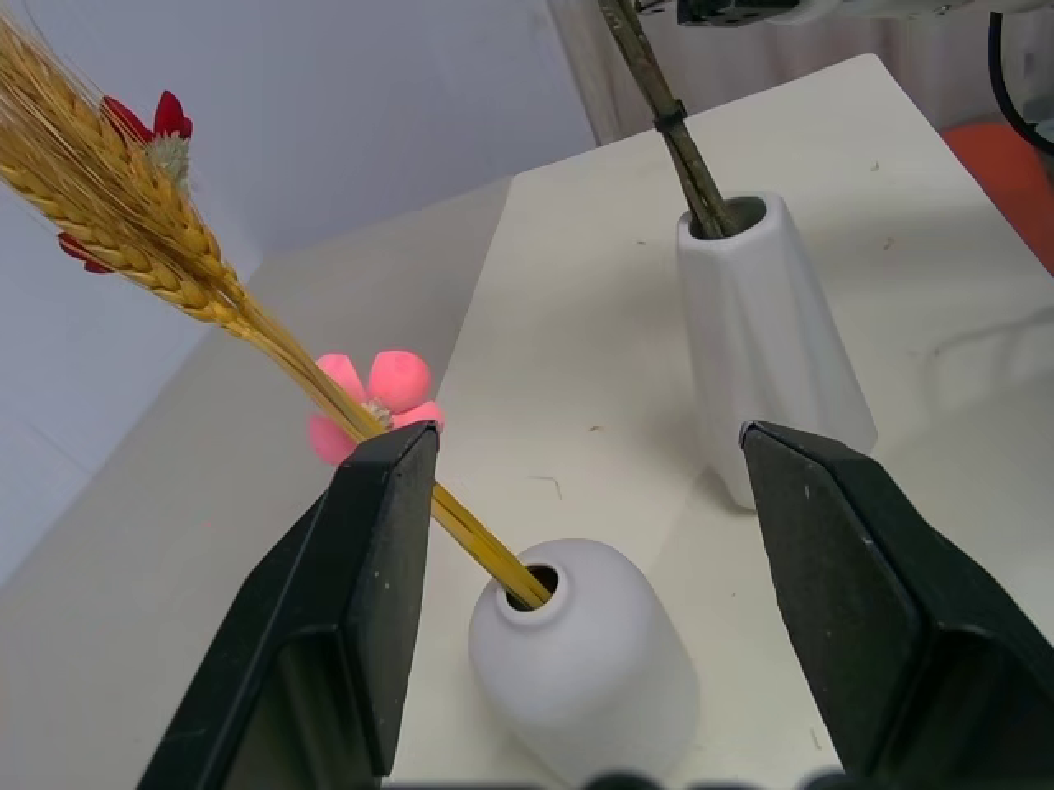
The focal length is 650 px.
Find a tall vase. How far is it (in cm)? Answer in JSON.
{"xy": [764, 336], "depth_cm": 26.2}
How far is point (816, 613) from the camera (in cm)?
8.1
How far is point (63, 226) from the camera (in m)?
0.16
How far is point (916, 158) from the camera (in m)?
0.49
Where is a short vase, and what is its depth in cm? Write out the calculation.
Position in the image: (580, 659)
Edge pixels: (505, 724), (667, 616)
Apparent size = sqrt((667 - 505)^2 + (724 - 616)^2) = 195 px
Physical size ≈ 7.0 cm
Depth = focal length * physical size / apparent size = 650 * 7.0 / 195 = 23.3 cm
